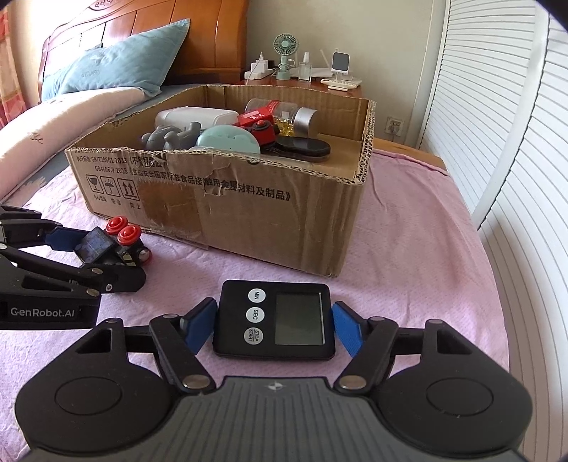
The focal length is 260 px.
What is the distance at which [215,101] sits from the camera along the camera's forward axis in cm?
35.0

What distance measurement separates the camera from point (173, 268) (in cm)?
18.3

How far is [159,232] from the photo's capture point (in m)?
0.199

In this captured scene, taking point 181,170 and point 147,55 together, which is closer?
point 181,170

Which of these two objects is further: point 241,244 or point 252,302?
point 241,244

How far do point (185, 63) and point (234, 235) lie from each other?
116.6cm

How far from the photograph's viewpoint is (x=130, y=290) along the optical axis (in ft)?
0.518

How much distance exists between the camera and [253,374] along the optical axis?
4.94 inches

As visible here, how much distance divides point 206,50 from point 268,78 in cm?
31.0

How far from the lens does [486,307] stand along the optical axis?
154 mm

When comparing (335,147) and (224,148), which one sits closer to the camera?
(224,148)

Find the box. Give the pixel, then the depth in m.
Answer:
(249, 210), 0.152 m

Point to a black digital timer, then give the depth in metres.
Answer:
(275,325), 0.131 metres

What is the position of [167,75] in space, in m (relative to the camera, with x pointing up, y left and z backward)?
(0.786, 0.504, -0.971)

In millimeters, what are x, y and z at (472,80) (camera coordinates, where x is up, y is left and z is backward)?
(502, -603, -519)

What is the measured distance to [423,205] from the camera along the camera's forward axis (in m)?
0.247

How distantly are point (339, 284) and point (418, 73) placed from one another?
1.226m

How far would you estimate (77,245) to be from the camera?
162mm

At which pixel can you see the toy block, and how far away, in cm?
[114,242], 16.2 cm

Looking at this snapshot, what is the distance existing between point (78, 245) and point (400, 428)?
0.710 ft
